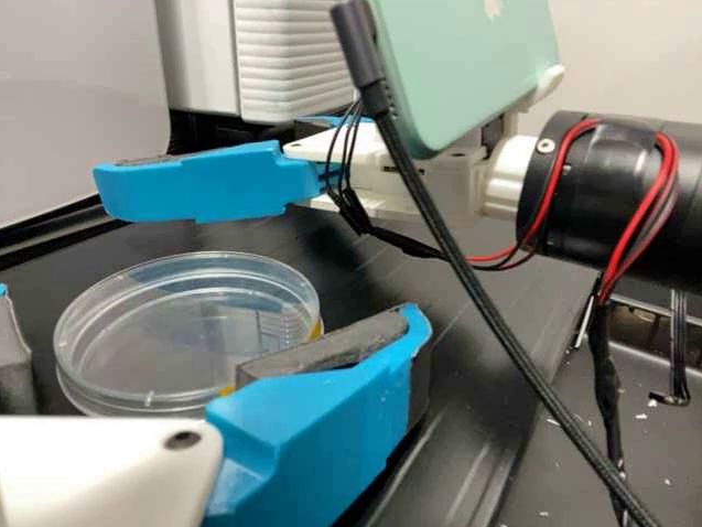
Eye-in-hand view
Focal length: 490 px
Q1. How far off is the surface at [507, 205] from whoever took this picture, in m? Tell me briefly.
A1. Relative to the camera, the surface at [507, 205] sits at a depth of 0.187 metres.

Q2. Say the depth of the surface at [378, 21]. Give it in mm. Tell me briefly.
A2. Along the camera's viewing axis, the surface at [378, 21] is 112 millimetres out.

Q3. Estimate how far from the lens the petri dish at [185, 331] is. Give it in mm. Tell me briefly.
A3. Looking through the camera, the petri dish at [185, 331] is about 188 millimetres away.

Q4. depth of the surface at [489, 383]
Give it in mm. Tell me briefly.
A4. The surface at [489, 383] has a depth from the camera of 181 millimetres.

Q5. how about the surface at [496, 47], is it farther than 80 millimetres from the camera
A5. Yep.

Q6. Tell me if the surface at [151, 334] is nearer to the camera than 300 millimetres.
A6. Yep.

